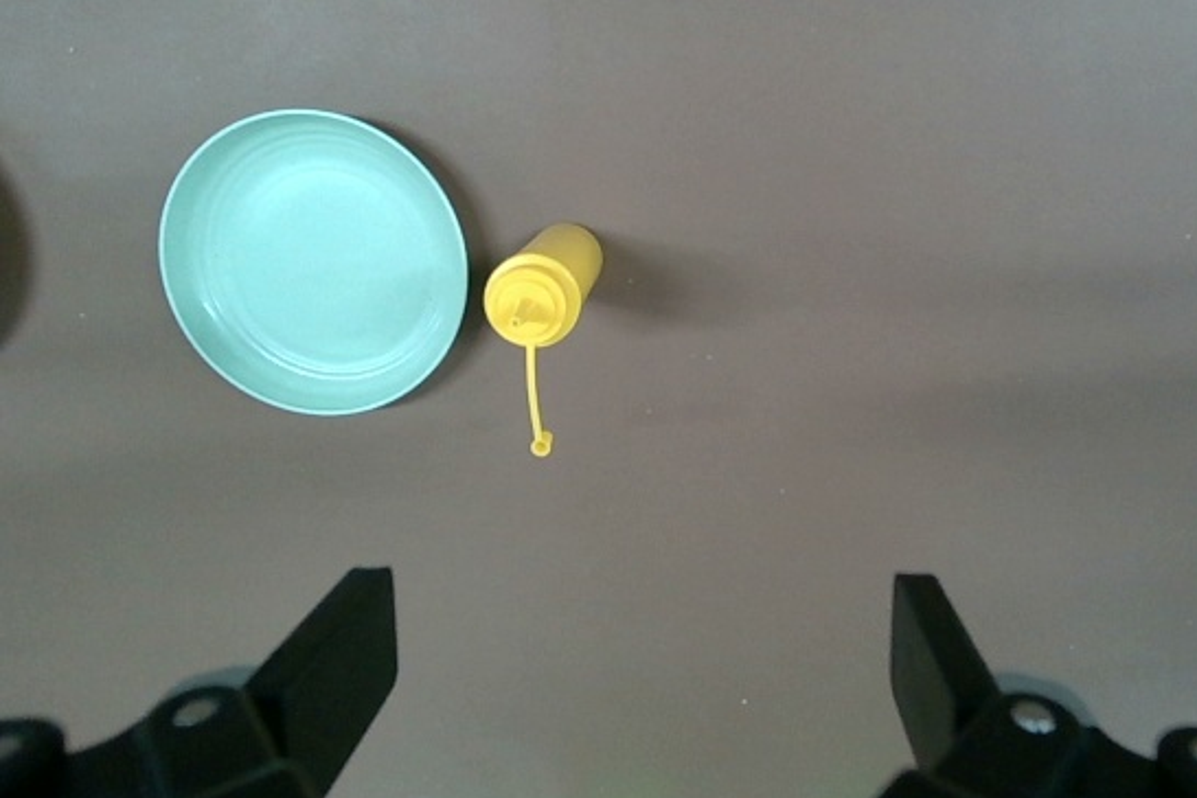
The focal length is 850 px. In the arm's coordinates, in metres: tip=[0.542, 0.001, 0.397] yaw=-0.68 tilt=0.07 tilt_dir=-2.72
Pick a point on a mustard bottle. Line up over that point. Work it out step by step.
Mustard bottle: pixel (544, 288)
Spot straight below the gripper: (703, 265)
Offset right in the picture ≈ -0.072 m
Offset up in the picture ≈ 0.014 m (as if seen from straight overhead; perspective puts the point's pixel below the landing spot)
Picture right, in the arm's axes = (cos(yaw), sin(yaw)) = (cos(-0.68), sin(-0.68)) = (0.778, -0.629)
Picture up, in the arm's axes = (-sin(yaw), cos(yaw)) = (0.629, 0.778)
Move = offset right × picture right + offset up × picture up = -0.072 × (0.778, -0.629) + 0.014 × (0.629, 0.778) = (-0.047, 0.056) m
Goal = tip + move = (0.542, 0.001) + (-0.047, 0.056) = (0.495, 0.057) m
Distance to move = √((-0.047)² + 0.056²) = 0.073 m
Lined up already (within 0.02 m)? 0.073 ≥ 0.02, so no
